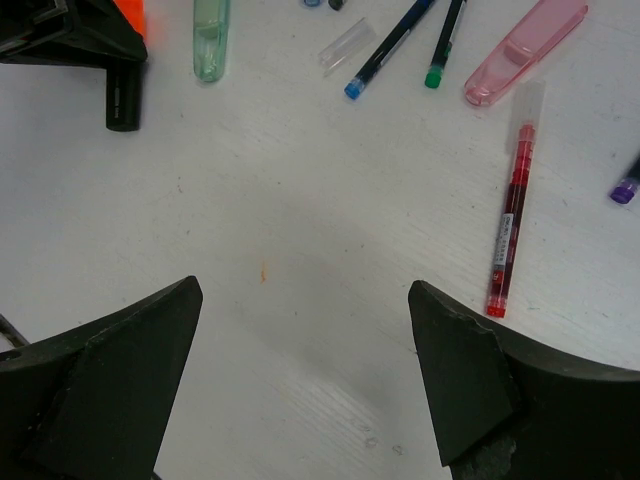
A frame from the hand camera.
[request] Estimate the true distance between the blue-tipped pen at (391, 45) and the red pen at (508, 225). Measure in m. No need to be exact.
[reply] 0.14 m
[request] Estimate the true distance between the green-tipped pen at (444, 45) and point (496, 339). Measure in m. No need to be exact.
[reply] 0.22 m
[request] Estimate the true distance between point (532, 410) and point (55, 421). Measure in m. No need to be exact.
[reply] 0.08 m
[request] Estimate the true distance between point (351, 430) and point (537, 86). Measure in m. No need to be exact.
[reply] 0.23 m
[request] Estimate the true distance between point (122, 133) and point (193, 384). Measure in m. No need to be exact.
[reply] 0.19 m
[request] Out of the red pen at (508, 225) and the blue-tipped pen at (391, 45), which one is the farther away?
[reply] the blue-tipped pen
